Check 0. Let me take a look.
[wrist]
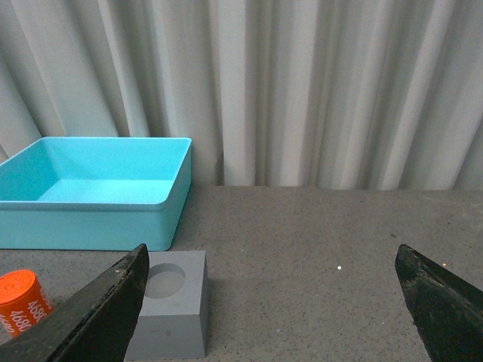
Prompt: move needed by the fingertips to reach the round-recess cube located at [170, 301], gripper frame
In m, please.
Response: 0.082 meters to the left, then 0.186 meters down, then 0.127 meters forward

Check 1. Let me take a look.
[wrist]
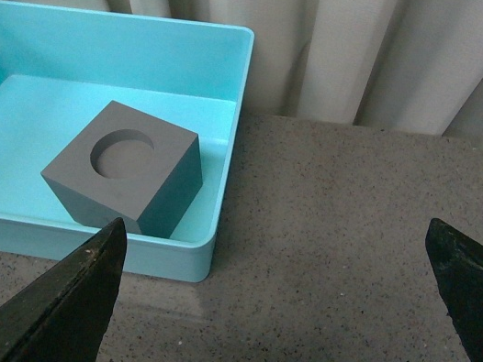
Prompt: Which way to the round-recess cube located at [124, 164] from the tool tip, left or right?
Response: left

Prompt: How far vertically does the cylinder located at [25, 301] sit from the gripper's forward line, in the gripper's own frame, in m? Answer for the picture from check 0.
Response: 0.187 meters down

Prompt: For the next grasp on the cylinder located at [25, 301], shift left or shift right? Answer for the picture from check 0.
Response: left

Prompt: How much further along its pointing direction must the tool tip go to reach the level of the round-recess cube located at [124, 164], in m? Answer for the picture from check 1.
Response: 0.173 meters

